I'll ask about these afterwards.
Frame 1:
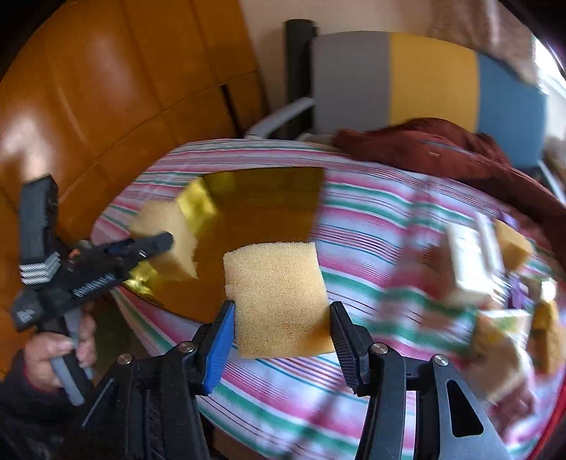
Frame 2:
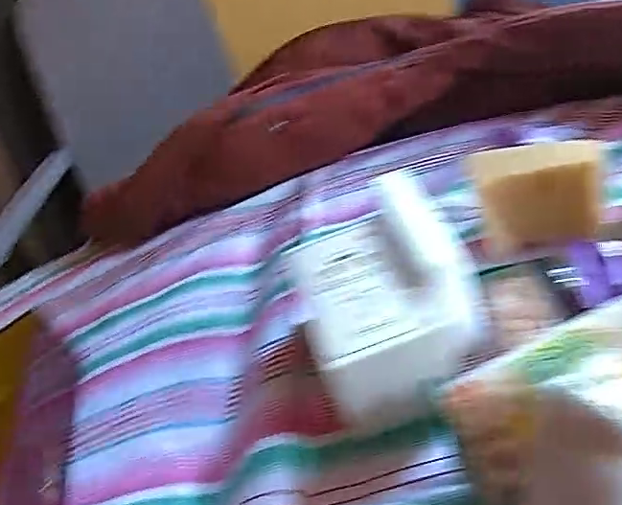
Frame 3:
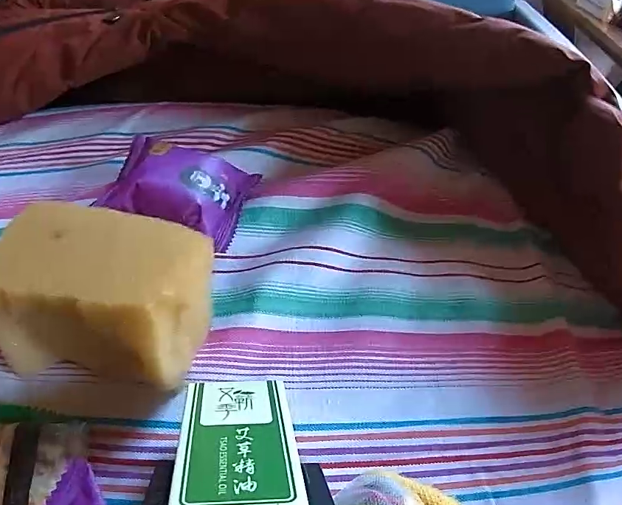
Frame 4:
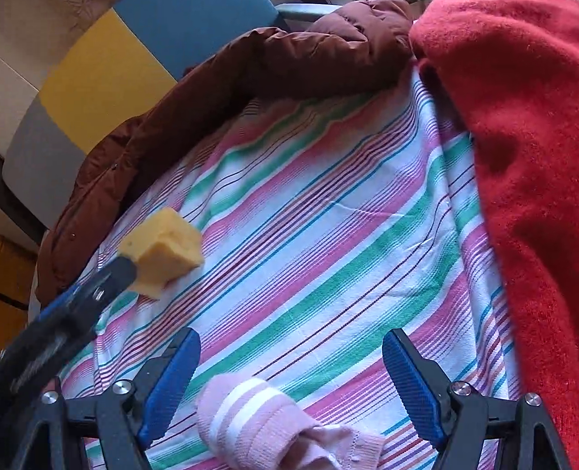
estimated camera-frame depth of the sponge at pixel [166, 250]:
202 millimetres
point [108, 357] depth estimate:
231 millimetres
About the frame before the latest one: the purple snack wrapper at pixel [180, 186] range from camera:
180 millimetres
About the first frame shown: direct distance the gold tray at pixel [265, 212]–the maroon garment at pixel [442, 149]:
365 millimetres
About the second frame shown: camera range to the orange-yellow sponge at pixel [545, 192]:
292 millimetres
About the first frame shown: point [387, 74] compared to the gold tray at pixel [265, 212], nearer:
the gold tray at pixel [265, 212]
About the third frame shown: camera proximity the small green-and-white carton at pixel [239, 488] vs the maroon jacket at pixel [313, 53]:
the small green-and-white carton
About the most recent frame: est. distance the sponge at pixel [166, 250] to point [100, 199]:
224 millimetres
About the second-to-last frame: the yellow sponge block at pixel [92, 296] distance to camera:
114 millimetres
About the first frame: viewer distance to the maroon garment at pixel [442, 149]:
300 millimetres
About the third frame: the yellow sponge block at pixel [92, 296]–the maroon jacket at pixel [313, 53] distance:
183 millimetres
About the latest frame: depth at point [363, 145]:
219 millimetres
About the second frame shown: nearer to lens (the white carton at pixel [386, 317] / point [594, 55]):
the white carton at pixel [386, 317]
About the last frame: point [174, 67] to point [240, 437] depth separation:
533 millimetres
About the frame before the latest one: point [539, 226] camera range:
231 millimetres
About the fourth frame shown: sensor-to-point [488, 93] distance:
127 millimetres
